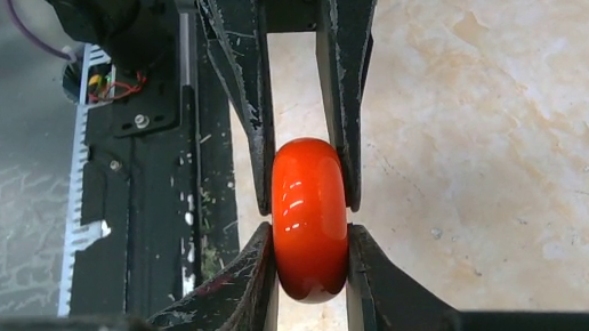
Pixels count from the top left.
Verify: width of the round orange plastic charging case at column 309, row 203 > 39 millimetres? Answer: nope
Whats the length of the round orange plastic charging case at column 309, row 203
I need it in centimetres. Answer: ~4.6 centimetres
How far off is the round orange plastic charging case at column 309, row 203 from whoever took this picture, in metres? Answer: ~0.116 metres
